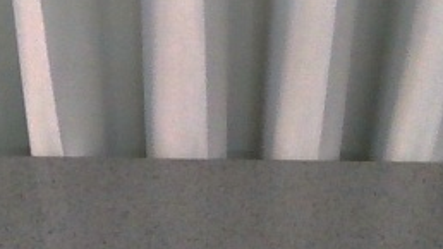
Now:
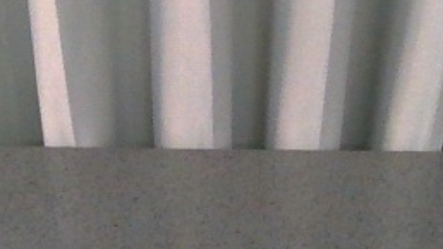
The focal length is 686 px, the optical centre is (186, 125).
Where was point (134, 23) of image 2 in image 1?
[125, 27]
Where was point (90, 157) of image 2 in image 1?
[78, 167]
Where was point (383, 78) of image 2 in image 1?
[385, 86]
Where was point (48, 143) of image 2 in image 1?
[35, 152]
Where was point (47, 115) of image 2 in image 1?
[33, 123]
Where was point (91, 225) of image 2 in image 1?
[79, 243]
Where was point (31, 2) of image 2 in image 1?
[16, 6]
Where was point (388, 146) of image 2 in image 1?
[391, 157]
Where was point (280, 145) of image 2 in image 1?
[278, 155]
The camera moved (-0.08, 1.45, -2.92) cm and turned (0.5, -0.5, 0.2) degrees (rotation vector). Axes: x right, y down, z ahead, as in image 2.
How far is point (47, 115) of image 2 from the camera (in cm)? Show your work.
In image 1: (33, 123)
Lens distortion: small
With the camera's turn undone = (33, 123) rotated by (-0.5, 0.5, -0.2) degrees = (39, 130)
Shift in y = 130 - 115 = 15 px
Pixels from centre = 130 - 125 = 5 px
Depth = (focal length · move down - pixels from centre · move ahead) / shift = (686 · 1.45 - 5 · (-2.92)) / 15 = (994.7 - (-14.6)) / 15 = 1009.3 / 15 = 67.3 cm
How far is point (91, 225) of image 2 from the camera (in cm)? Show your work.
In image 1: (79, 243)
Lens distortion: small
With the camera's turn undone = (79, 243) rotated by (-0.5, 0.5, -0.2) degrees = (85, 249)
Shift in y = 249 - 225 = 24 px
Pixels from centre = 249 - 125 = 124 px
Depth = (focal length · move down - pixels from centre · move ahead) / shift = (686 · 1.45 - 124 · (-2.92)) / 24 = (994.7 - (-362.08)) / 24 = 1356.78 / 24 = 56.5 cm
